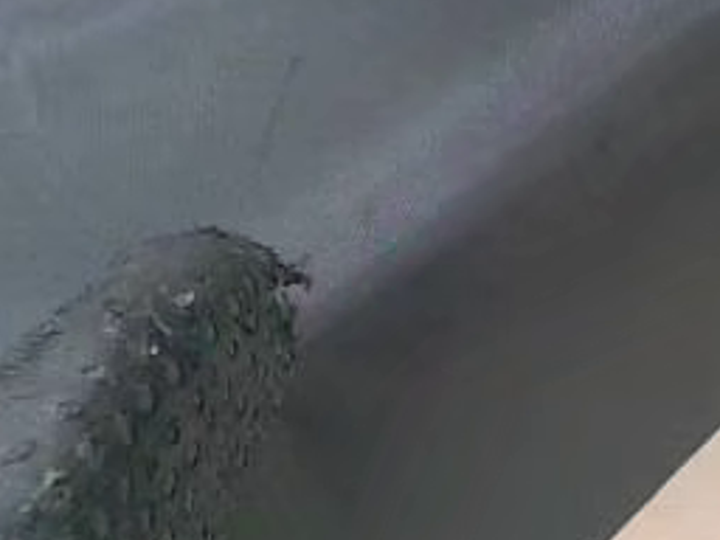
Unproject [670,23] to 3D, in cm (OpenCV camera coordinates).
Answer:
(4.9, -3.9, 17.5)

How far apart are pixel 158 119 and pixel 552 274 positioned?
61 mm

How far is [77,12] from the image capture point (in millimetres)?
175

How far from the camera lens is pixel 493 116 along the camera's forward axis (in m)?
0.163

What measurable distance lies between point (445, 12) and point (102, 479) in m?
0.120

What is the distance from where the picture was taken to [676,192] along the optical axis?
0.598ft

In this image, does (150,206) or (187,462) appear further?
(150,206)

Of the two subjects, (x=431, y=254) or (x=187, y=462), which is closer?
(x=187, y=462)

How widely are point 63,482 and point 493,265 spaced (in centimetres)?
10.1

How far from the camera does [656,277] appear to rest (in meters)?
0.192

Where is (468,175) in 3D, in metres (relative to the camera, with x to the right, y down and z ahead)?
(0.015, -0.013, 0.158)

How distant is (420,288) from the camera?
15.2cm

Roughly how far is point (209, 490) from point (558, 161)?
0.094m

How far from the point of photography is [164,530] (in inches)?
2.94

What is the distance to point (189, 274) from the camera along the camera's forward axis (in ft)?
0.287

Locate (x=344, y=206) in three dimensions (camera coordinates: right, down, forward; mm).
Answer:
(-2, -9, 154)

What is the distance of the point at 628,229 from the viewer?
17.8 centimetres

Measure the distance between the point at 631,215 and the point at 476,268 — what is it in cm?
3.3

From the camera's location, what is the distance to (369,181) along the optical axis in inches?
6.17
